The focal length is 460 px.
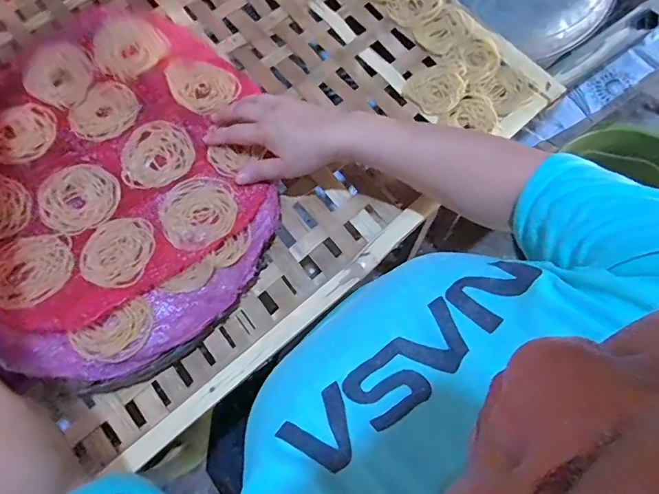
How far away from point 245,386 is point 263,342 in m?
0.044

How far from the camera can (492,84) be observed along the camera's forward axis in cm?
53.7

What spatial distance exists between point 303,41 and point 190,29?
143 mm

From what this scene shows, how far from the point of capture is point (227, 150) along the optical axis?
18.99 inches

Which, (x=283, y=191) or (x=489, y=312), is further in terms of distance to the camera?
(x=283, y=191)

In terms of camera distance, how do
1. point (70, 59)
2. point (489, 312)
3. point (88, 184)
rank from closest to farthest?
point (489, 312) → point (88, 184) → point (70, 59)

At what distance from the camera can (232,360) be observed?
17.23 inches

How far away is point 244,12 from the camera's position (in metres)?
0.589

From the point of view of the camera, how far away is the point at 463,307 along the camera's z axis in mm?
324

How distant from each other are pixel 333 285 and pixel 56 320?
0.259 meters

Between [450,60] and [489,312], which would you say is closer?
[489,312]

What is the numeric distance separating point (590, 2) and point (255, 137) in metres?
0.658

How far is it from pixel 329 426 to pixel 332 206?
25.5 cm

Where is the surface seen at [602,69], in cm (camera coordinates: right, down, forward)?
(65.3, -42.4, 109.1)

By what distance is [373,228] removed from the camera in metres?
0.486

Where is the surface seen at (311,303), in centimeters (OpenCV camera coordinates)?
(-1.8, 5.6, 45.9)

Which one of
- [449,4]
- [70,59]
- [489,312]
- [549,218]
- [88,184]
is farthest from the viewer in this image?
[449,4]

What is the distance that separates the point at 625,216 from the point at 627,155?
1196 millimetres

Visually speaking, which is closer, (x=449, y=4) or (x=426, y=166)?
(x=426, y=166)

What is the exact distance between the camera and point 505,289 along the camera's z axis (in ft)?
1.018

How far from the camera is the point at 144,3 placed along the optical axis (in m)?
0.588

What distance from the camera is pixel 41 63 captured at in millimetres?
517

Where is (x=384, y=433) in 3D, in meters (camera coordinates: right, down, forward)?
(0.033, 0.111, 0.272)
